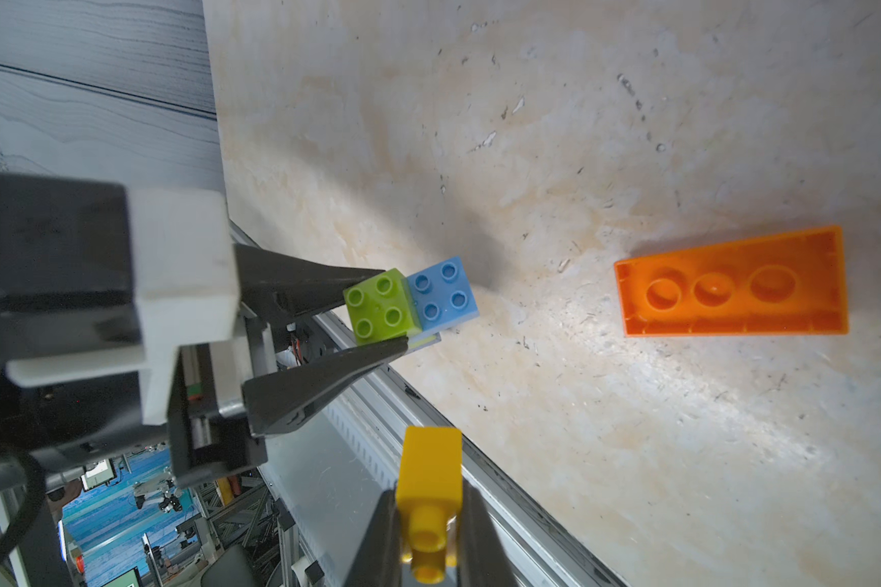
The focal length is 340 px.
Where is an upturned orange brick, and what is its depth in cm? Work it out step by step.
Pixel: (732, 283)
Edges: (727, 242), (735, 335)
Span in the image = √((735 - 727)² + (335 - 242)²) = 93 px
Physical span ≈ 3.2 cm
Depth = focal length · physical span / span in the image = 340 · 3.2 / 93 = 11.7 cm
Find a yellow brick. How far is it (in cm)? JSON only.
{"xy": [428, 474], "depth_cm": 8.4}
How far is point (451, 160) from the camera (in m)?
0.212
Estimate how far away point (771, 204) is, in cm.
11.9
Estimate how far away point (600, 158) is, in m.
0.153
